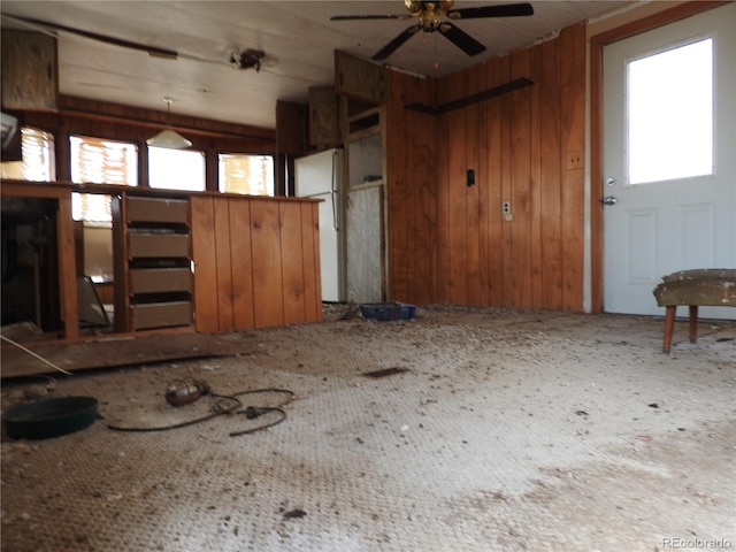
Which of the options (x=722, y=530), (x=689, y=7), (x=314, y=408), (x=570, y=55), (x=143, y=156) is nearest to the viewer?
(x=722, y=530)

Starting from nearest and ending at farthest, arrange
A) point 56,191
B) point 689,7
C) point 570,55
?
1. point 56,191
2. point 689,7
3. point 570,55

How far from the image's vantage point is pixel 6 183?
253cm

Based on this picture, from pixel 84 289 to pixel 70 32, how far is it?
2677 mm

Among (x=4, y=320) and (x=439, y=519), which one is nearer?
(x=439, y=519)

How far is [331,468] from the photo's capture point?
1101 millimetres

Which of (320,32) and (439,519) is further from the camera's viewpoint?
(320,32)

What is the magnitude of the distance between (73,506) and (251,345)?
71.0 inches

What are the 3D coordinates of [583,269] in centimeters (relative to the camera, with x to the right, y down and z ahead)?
(194, -6, 414)

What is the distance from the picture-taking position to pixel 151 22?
4.29 m

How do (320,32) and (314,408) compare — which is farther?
(320,32)

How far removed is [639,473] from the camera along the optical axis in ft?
3.44

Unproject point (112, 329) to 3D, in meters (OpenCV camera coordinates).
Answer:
(-1.89, 0.39, 3.39)

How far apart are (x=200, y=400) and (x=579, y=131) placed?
392cm

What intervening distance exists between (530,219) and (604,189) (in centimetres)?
73

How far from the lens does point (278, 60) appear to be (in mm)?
5141

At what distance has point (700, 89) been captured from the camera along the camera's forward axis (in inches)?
135

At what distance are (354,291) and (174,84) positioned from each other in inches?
140

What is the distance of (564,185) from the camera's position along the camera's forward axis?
4250 mm

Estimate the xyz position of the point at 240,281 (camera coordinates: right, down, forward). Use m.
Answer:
(-0.93, 0.04, 3.37)

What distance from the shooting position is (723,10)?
3289 millimetres

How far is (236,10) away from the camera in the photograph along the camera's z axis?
159 inches

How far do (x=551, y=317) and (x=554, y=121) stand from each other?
6.14ft
